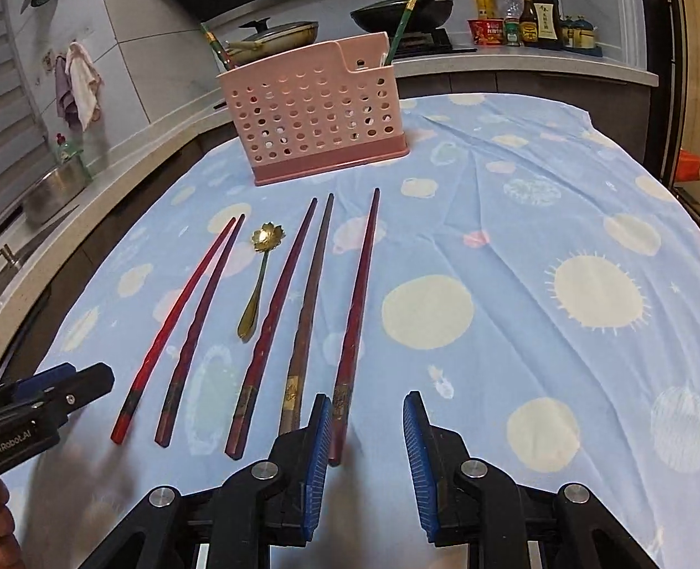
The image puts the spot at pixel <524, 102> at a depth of 45.3 centimeters.
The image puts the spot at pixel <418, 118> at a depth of 45.1 centimeters.
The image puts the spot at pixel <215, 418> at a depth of 16.5 centimeters.
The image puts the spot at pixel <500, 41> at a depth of 90.1 centimeters.
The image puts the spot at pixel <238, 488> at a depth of 6.6 centimeters.
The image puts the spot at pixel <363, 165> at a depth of 36.2 centimeters.
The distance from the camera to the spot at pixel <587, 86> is 63.5 centimeters.
